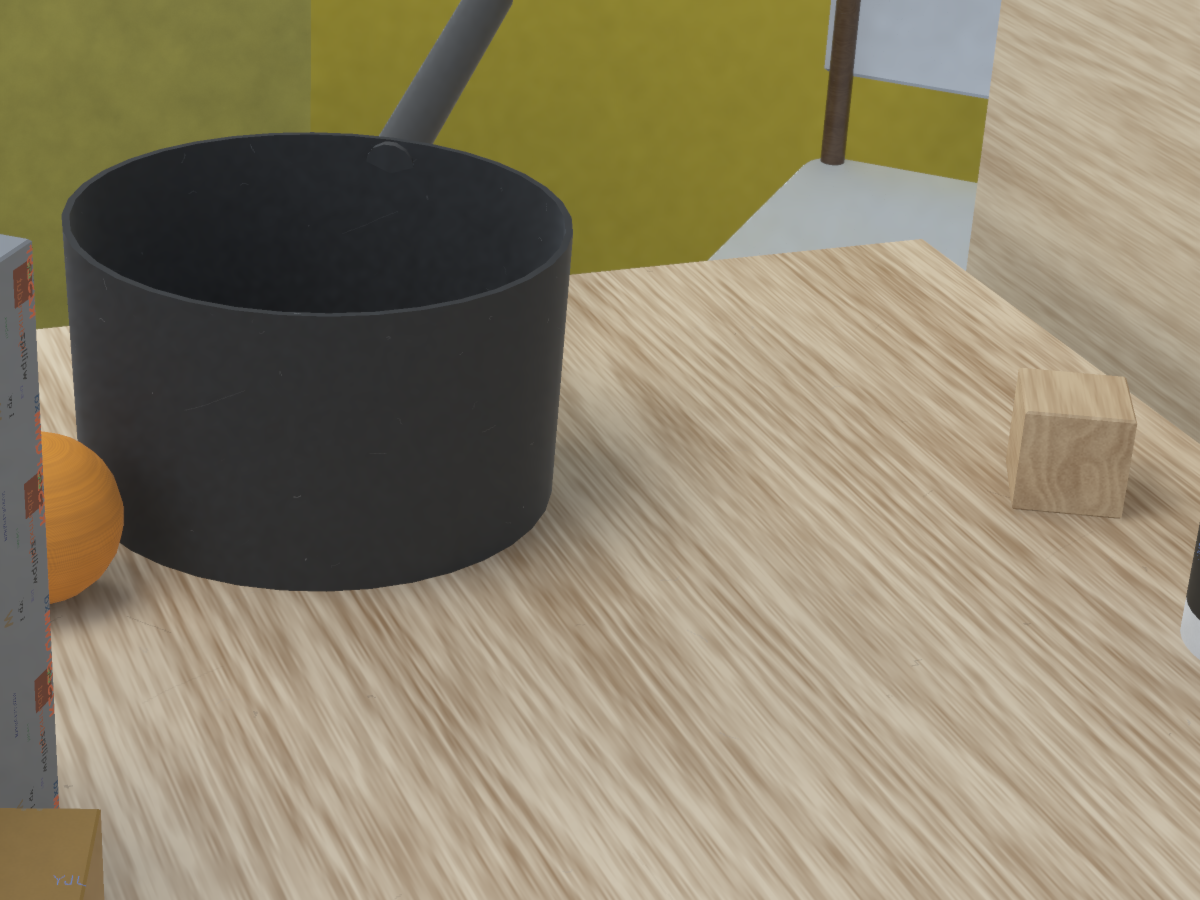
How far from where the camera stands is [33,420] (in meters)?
0.730

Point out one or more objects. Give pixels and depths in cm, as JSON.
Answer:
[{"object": "pot", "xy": [323, 397], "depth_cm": 90.3}]

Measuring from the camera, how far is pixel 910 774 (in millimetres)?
851

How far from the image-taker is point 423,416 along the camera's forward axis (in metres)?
0.919

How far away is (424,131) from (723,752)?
35.1cm

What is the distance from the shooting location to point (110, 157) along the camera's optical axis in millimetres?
2438

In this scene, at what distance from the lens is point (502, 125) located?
11.718 feet

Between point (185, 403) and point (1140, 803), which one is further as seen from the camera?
point (185, 403)

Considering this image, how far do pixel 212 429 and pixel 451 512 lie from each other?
0.097 meters

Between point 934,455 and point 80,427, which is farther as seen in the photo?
point 934,455

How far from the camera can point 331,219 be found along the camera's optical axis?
1.079 metres

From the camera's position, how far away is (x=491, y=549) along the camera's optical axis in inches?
38.25

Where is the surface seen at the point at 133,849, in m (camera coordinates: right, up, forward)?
(-0.148, -0.127, 0.787)

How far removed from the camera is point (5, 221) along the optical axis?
7.958 feet

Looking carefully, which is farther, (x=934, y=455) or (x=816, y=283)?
(x=816, y=283)

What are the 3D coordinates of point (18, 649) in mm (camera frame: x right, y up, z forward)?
(-176, -60, 748)

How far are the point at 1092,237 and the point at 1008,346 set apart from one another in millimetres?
84

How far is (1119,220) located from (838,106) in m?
1.613
